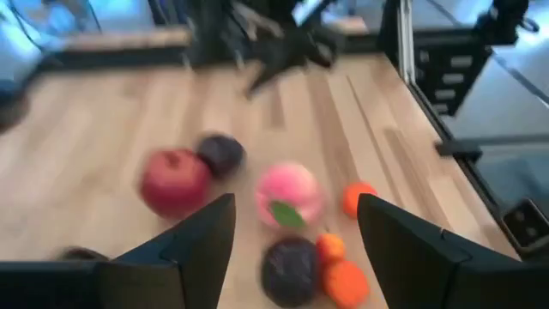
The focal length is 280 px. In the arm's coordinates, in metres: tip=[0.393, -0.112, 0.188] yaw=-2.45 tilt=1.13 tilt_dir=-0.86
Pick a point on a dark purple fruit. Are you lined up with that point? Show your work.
Dark purple fruit: pixel (290, 275)
Going straight down, the gripper lands: below the image
Gap right in the image: about -0.005 m
Gap up in the image: about 0.034 m
Image right, in the arm's axes = (cos(yaw), sin(yaw)) = (cos(-2.45), sin(-2.45)) = (-0.770, -0.638)
Image up, in the arm's axes = (-sin(yaw), cos(yaw)) = (0.638, -0.770)
Move = gap right * image right + gap up * image up = -0.005 * (-0.770, -0.638) + 0.034 * (0.638, -0.770) = (0.026, -0.023) m
New position = tip + move = (0.393, -0.112) + (0.026, -0.023) = (0.419, -0.135) m
Length of the move = sqrt(0.026^2 + (-0.023)^2) = 0.035 m
Lined up (within 0.02 m)? 0.035 >= 0.02, so no
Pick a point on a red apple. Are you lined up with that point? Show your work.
Red apple: pixel (176, 180)
Going straight down, the gripper lands: below the image
Gap right in the image: about -0.121 m
Gap up in the image: about 0.125 m
Image right, in the arm's axes = (cos(yaw), sin(yaw)) = (cos(-2.45), sin(-2.45)) = (-0.770, -0.638)
Image up, in the arm's axes = (-sin(yaw), cos(yaw)) = (0.638, -0.770)
Move = gap right * image right + gap up * image up = -0.121 * (-0.770, -0.638) + 0.125 * (0.638, -0.770) = (0.173, -0.019) m
New position = tip + move = (0.393, -0.112) + (0.173, -0.019) = (0.566, -0.131) m
Length of the move = sqrt(0.173^2 + (-0.019)^2) = 0.174 m
Lined up (within 0.02 m)? 0.174 >= 0.02, so no
